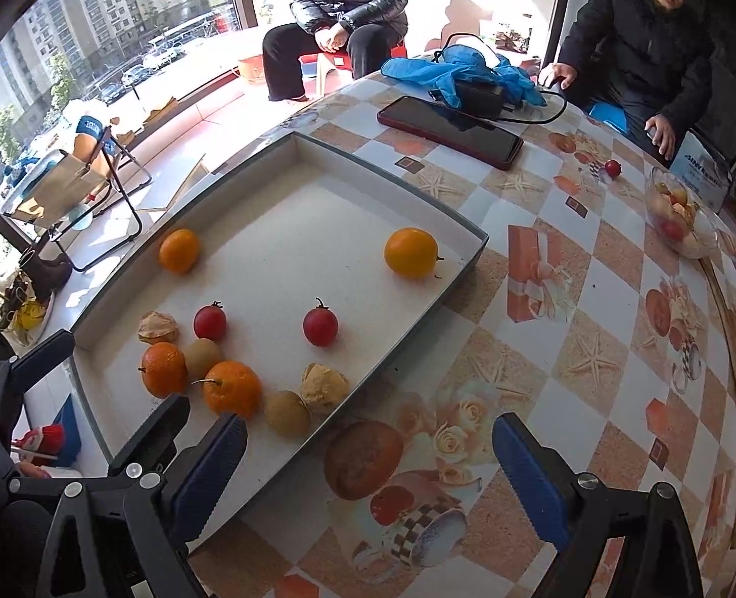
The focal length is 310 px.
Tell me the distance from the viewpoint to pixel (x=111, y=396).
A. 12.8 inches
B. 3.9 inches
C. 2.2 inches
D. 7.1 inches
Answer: D. 7.1 inches
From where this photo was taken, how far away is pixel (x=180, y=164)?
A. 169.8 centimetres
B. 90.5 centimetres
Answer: B. 90.5 centimetres
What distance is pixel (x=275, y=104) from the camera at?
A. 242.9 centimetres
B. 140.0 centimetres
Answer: B. 140.0 centimetres
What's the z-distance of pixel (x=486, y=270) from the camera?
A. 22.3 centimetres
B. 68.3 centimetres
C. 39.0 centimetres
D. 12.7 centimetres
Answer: A. 22.3 centimetres
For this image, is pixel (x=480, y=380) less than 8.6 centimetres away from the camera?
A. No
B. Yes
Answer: A. No
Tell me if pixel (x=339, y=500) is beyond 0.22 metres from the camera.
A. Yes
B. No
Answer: B. No
